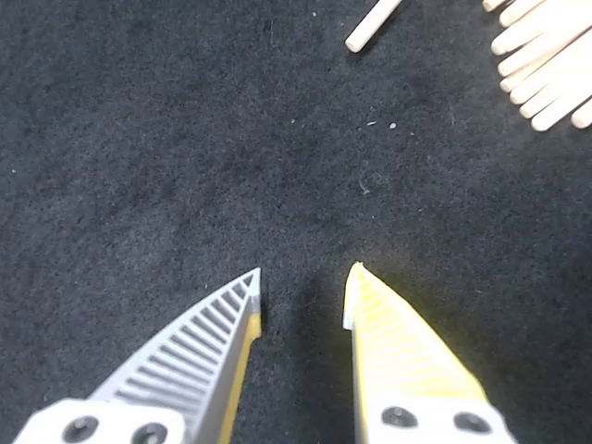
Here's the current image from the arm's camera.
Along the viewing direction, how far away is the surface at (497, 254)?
133 millimeters
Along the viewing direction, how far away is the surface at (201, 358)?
90 millimeters
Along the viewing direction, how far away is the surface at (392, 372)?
84 millimeters
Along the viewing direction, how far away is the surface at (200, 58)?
156 millimeters
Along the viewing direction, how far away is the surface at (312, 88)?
148 millimeters
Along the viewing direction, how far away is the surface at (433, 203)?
138 millimeters
